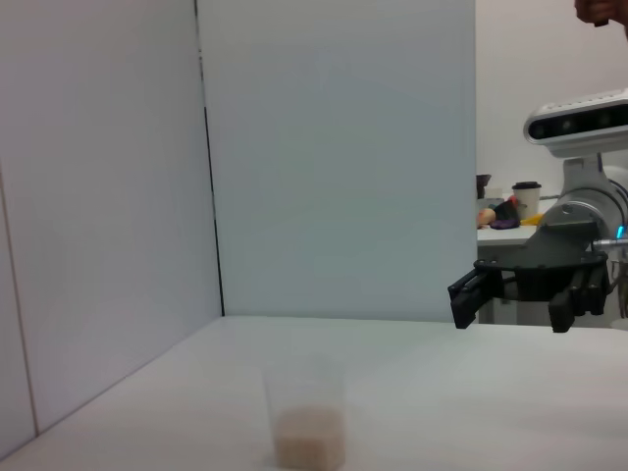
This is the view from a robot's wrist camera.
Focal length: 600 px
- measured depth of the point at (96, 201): 0.671 m
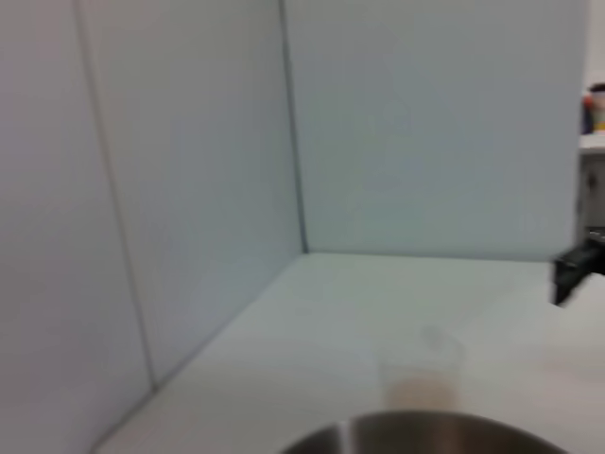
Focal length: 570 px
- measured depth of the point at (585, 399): 0.517 m
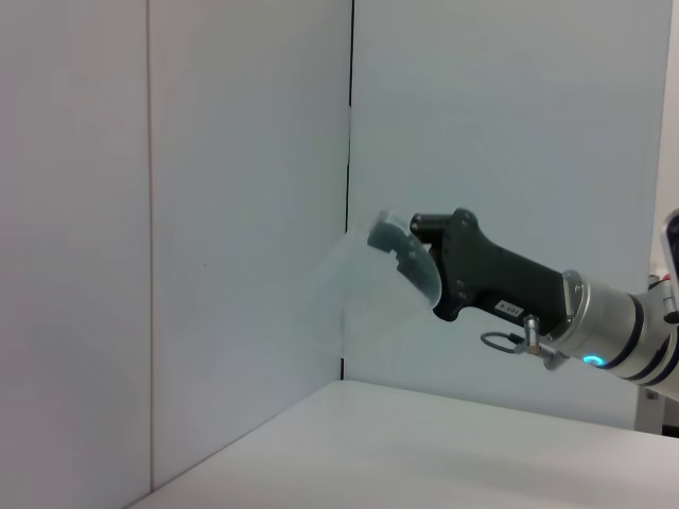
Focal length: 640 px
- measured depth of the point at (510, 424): 0.795 m
